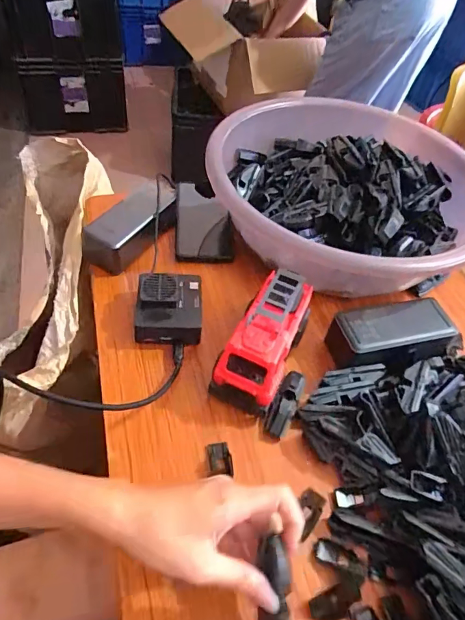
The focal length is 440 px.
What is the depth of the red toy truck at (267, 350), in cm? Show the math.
Opposite edges: (295, 274), (233, 404)
True size ≈ 14.6 cm
Apparent size = √((295 − 233)² + (404 − 274)²) = 144 px
Depth = focal length × true size / apparent size = 440 × 14.6 / 144 = 44.6 cm
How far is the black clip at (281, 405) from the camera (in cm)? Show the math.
Opposite edges: (300, 373), (269, 437)
True size ≈ 7.0 cm
Apparent size = √((300 − 269)² + (437 − 373)²) = 71 px
Depth = focal length × true size / apparent size = 440 × 7.0 / 71 = 43.4 cm
